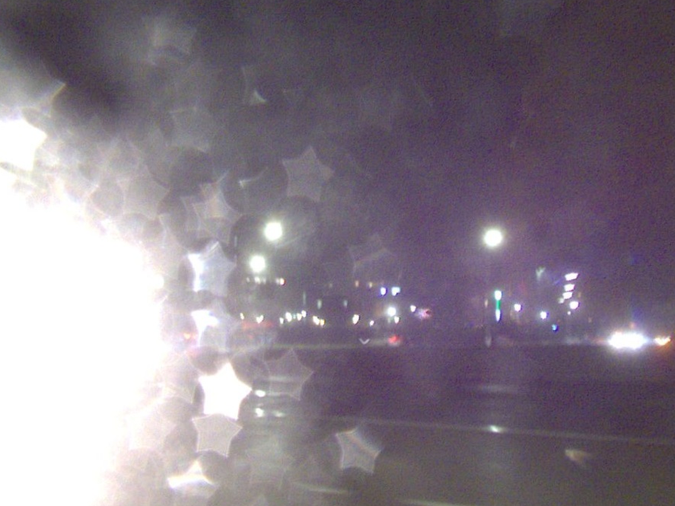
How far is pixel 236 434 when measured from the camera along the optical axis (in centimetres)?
1010

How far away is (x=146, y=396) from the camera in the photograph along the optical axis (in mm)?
15909

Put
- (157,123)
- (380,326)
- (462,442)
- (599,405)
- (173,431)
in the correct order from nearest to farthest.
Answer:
(157,123) < (462,442) < (173,431) < (599,405) < (380,326)

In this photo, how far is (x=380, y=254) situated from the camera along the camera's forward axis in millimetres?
80039

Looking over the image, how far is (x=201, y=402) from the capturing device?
46.3 ft

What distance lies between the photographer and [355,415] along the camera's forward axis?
12.2 m

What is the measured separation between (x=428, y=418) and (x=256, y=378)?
10.8 meters

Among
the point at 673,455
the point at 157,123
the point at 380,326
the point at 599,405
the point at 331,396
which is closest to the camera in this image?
the point at 157,123

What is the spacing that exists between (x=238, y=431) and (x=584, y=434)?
4495mm

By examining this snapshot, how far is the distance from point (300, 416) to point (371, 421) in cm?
144

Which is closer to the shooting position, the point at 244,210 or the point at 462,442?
the point at 462,442

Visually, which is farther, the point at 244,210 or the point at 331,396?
the point at 244,210

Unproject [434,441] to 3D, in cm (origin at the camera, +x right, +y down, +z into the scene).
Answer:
(118, 227, 943)

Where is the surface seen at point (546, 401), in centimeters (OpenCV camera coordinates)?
(368, 258, 1389)

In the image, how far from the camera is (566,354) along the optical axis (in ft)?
116

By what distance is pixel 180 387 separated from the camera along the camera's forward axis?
18440 mm

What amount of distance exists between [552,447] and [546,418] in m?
3.03

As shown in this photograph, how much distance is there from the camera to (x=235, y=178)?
26997mm

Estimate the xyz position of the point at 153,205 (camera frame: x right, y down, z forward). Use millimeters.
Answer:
(-6382, -1612, 25860)

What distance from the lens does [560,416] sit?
11866mm

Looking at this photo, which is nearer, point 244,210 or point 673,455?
point 673,455

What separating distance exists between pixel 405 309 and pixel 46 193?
2280 inches

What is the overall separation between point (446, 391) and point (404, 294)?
211ft
